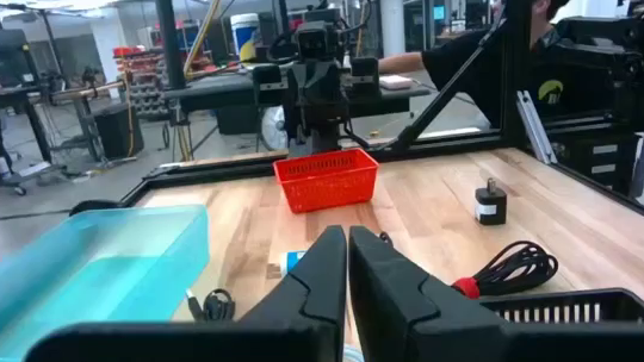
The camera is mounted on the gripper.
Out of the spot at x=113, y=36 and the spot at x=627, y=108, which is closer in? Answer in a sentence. The nearer to the camera, of the spot at x=113, y=36 and the spot at x=627, y=108, is the spot at x=627, y=108.
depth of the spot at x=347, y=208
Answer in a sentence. In this image, the depth of the spot at x=347, y=208 is roughly 57.7 cm.
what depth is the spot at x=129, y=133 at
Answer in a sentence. The picture puts the spot at x=129, y=133 at a depth of 341.7 cm.
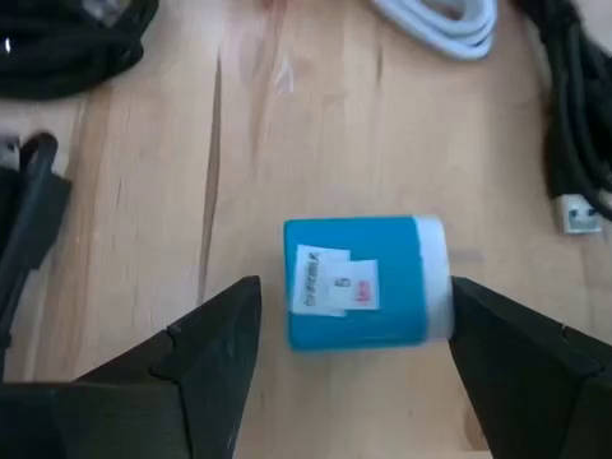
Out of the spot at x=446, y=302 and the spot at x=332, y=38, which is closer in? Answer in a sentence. The nearer to the camera, of the spot at x=446, y=302 and the spot at x=332, y=38, is the spot at x=446, y=302.
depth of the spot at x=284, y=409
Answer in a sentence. In this image, the depth of the spot at x=284, y=409 is roughly 11.7 cm.
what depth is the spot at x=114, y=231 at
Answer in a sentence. The picture puts the spot at x=114, y=231 at a depth of 12.7 cm.
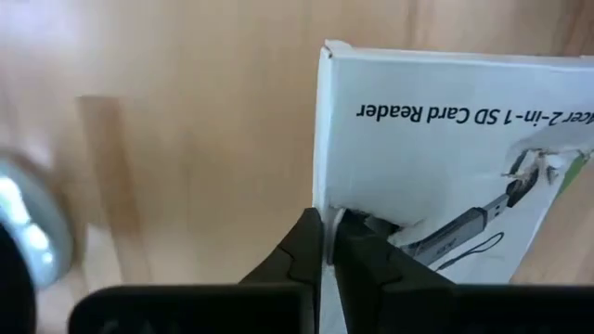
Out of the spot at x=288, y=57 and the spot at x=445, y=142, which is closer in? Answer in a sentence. The nearer to the camera, of the spot at x=288, y=57 and the spot at x=445, y=142, is the spot at x=445, y=142.
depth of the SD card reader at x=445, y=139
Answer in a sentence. In this image, the depth of the SD card reader at x=445, y=139 is roughly 9.7 cm.
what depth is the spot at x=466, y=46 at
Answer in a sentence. The picture puts the spot at x=466, y=46 at a depth of 14.9 cm.
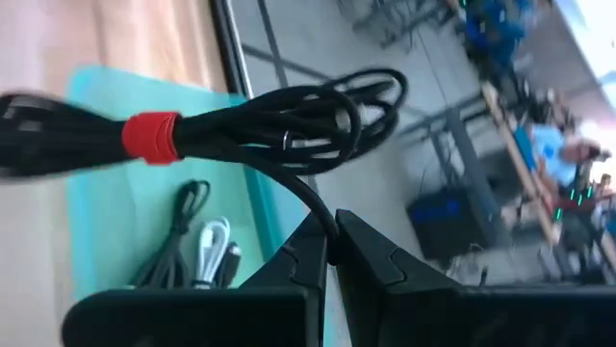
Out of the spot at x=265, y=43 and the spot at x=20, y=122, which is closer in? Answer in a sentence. The nearer to the camera, of the spot at x=265, y=43 and the spot at x=20, y=122, is the spot at x=20, y=122.
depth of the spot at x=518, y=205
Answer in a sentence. In this image, the depth of the spot at x=518, y=205 is roughly 232.3 cm.
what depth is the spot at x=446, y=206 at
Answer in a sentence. The picture puts the spot at x=446, y=206 at a depth of 241.3 cm.
